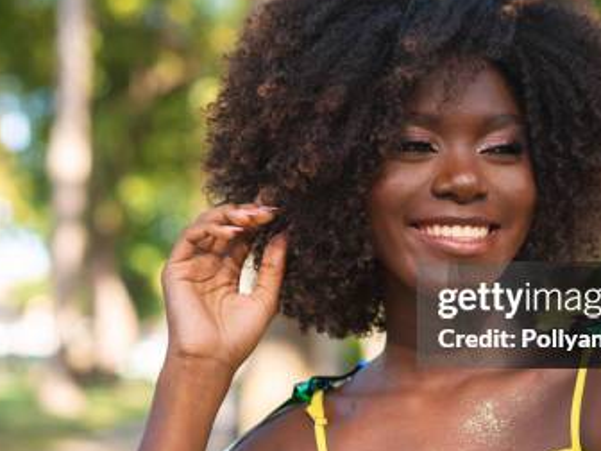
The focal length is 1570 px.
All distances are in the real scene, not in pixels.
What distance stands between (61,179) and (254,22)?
21.0 meters

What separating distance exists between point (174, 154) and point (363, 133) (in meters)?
31.7

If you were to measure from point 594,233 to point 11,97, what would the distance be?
33.0 meters

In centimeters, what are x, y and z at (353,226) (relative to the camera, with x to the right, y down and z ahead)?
(9, 0, 277)

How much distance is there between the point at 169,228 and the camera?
45.4 m

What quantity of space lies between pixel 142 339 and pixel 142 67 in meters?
36.0

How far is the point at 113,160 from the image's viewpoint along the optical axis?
33714 mm

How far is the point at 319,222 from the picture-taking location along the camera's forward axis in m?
2.78

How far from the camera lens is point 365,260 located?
279 cm

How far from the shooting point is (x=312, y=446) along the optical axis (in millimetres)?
2564

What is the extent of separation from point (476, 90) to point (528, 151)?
142 mm

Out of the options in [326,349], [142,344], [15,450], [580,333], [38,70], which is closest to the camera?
[580,333]

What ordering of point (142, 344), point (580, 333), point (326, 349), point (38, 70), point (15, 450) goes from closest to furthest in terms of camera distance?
point (580, 333) → point (326, 349) → point (15, 450) → point (38, 70) → point (142, 344)

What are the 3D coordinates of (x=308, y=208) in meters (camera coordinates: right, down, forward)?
(0.01, -0.03, 2.79)

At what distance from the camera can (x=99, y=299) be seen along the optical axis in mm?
34154

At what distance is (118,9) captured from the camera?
3079 centimetres

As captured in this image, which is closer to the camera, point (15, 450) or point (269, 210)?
point (269, 210)

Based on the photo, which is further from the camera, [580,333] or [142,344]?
[142,344]

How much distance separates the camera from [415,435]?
98.6 inches

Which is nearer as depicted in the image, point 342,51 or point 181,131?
point 342,51

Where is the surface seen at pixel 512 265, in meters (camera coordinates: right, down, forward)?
(0.35, 0.07, 2.59)

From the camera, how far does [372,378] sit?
8.92ft

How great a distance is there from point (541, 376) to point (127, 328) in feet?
117
